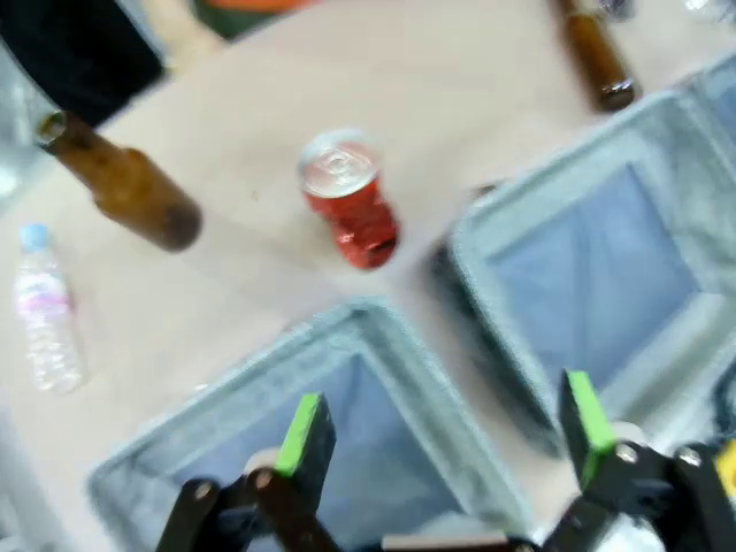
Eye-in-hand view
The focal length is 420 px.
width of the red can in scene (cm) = 4
